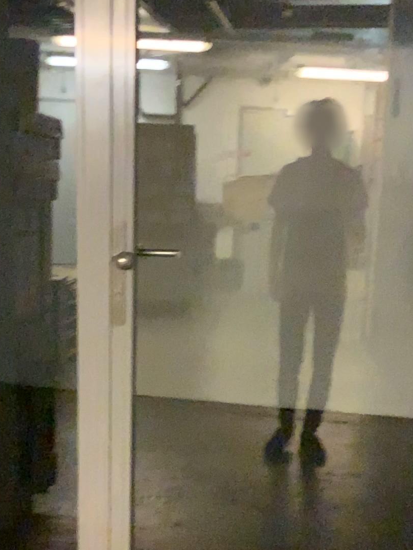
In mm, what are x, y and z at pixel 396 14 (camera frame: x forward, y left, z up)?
(3998, -907, 1239)

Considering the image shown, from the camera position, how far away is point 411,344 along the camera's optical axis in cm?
418

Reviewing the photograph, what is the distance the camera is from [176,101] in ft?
13.9

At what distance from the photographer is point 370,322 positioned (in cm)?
421

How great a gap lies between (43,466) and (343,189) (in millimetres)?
2017

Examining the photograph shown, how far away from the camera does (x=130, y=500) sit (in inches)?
124

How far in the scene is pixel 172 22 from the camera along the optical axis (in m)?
4.17

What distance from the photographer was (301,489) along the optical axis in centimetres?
330

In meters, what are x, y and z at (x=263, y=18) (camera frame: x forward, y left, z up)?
(4.10, -0.28, 1.26)

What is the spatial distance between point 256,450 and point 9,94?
2299 millimetres

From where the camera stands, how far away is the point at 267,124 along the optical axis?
417 cm

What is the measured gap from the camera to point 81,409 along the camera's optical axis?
7.18ft

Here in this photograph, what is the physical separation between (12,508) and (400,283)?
2.25m

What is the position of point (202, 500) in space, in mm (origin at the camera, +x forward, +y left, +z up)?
(3200, 14, -908)

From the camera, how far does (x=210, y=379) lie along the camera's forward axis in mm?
4397

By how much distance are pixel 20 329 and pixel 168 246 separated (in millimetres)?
950
